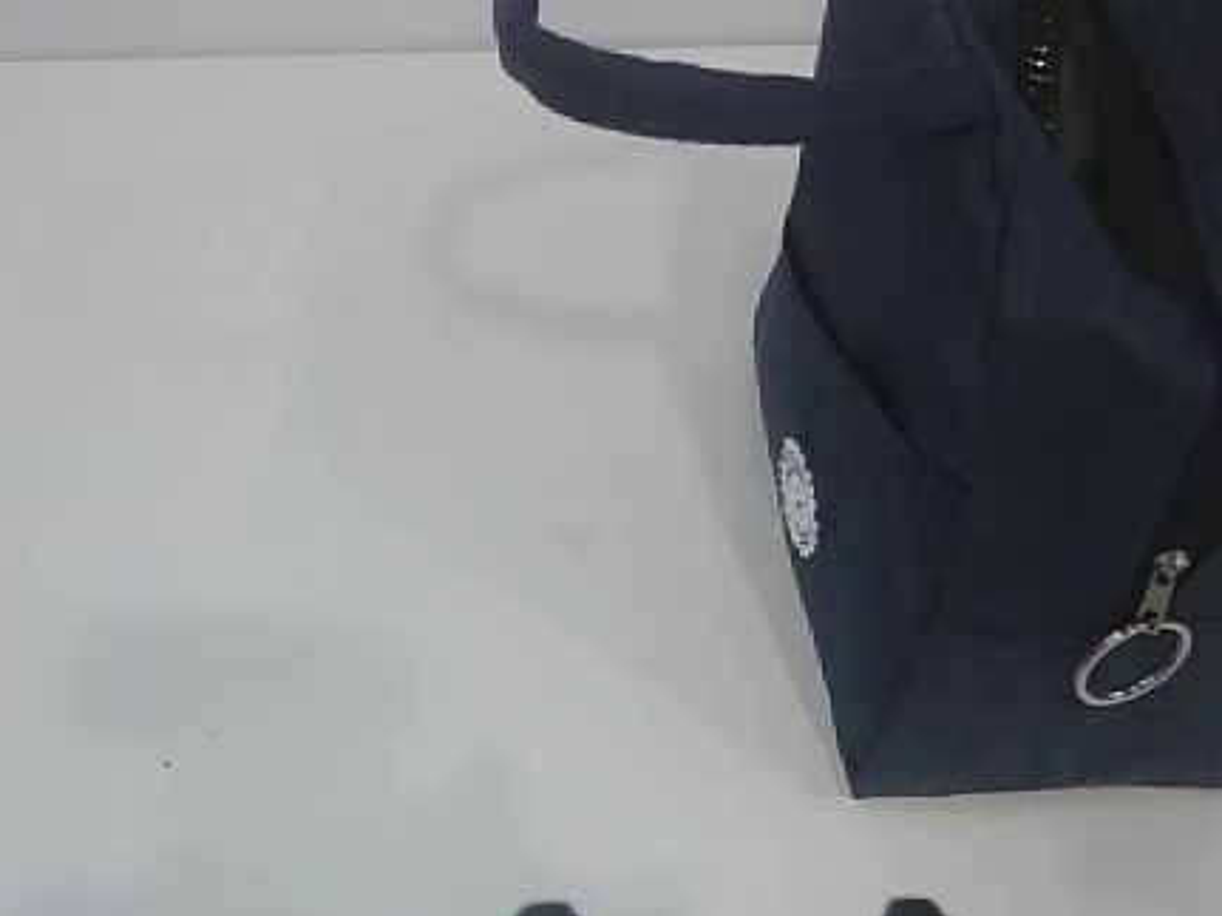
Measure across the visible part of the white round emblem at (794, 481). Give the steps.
True span ~ 3.7 cm
Endpoints: (787, 437), (807, 560)
Apparent span = sqrt((807 - 787)**2 + (560 - 437)**2) = 125 px
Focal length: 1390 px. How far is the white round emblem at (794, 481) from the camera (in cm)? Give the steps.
Depth = focal length * true span / apparent span = 1390 * 3.7 / 125 = 41.1 cm
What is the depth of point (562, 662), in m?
0.446
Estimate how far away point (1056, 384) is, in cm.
30.7
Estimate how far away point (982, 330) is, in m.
0.308
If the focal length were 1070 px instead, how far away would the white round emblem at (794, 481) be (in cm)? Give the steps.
Depth = focal length * true span / apparent span = 1070 * 3.7 / 125 = 31.7 cm
